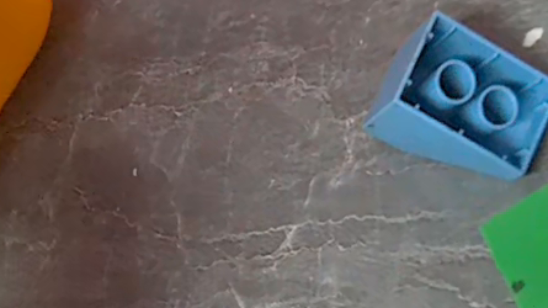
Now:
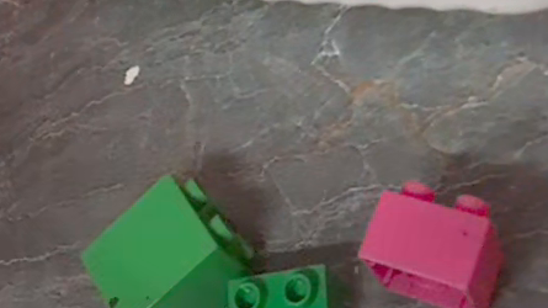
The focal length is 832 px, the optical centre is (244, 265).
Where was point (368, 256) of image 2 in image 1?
out of view
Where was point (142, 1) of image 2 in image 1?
out of view
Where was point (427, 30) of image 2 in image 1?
out of view
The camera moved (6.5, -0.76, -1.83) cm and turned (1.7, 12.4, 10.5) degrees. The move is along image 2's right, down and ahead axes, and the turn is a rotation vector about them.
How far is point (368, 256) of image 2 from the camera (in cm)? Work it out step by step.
In image 1: out of view, so can't triangulate
Estimated depth ~ 22.7 cm
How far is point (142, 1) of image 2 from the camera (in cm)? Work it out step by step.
In image 1: out of view, so can't triangulate
Estimated depth ~ 32.8 cm
